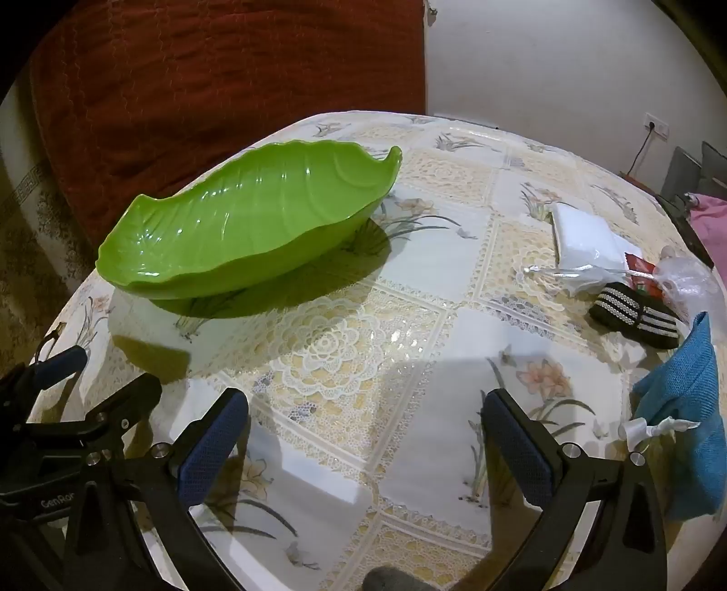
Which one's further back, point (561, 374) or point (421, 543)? point (561, 374)
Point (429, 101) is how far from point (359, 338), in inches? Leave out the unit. 71.2
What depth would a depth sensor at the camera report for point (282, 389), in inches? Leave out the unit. 4.7
